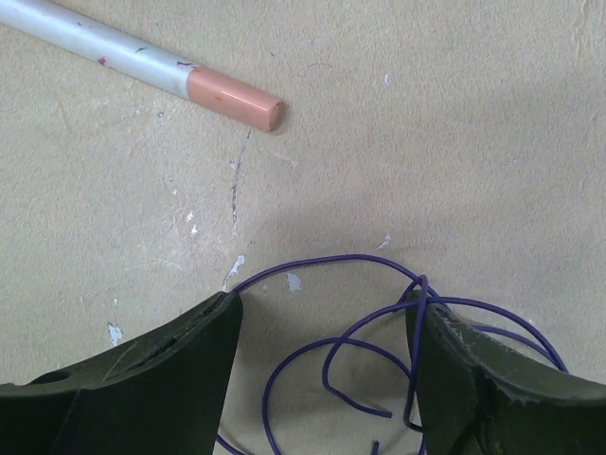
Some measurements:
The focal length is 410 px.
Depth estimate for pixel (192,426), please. Roughly 103 millimeters.
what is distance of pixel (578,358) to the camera Estimated at 144 millimeters.
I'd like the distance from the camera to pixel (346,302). Roughly 152 millimeters.
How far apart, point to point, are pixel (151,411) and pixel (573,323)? roughly 146 millimeters
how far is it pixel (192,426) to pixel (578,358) I'd say 138 millimeters.
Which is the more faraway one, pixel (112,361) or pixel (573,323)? Pixel (573,323), it's more distant.
